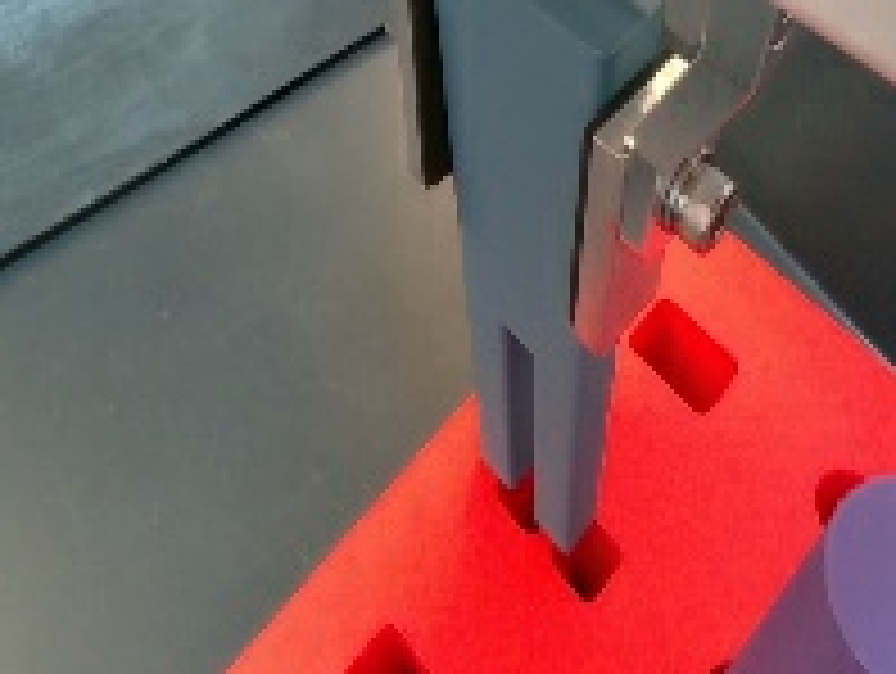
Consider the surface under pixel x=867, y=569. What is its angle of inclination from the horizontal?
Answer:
2 degrees
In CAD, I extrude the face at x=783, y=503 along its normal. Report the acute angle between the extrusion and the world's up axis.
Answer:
1 degree
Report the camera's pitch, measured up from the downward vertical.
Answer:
35 degrees
